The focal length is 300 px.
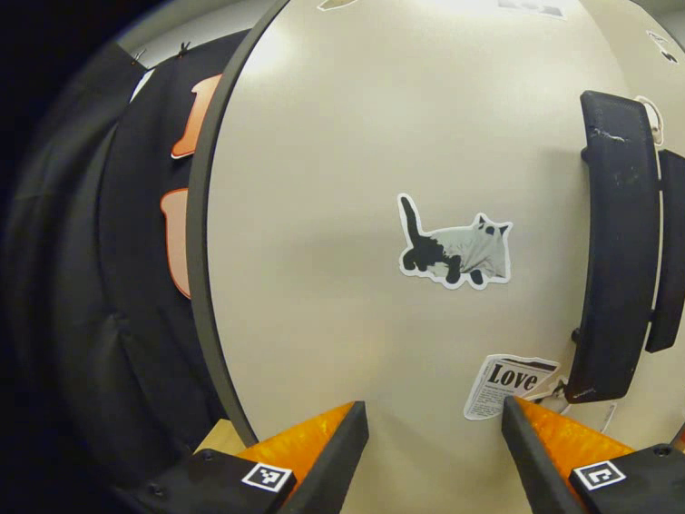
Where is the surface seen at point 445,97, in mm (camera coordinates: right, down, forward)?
(44, -94, 121)

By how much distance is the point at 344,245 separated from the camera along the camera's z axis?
0.146 m

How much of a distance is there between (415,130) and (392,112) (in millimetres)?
18

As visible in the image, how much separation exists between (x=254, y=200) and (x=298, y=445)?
142mm

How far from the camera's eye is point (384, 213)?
0.137 metres

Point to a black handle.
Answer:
[621, 242]

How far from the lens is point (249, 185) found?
16.3cm

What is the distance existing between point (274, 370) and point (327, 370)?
0.129 feet

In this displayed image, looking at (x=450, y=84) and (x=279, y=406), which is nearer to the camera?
(x=450, y=84)

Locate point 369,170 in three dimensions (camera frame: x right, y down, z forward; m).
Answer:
(0.011, -0.048, 0.138)

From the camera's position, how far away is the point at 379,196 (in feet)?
0.450

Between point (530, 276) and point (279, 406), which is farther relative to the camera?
point (279, 406)

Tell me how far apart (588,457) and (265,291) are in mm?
180

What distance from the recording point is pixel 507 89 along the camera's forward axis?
0.356 feet

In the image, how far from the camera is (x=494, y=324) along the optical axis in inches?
4.86

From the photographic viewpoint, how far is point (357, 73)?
13.6 cm

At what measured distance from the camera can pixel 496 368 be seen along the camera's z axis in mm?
125
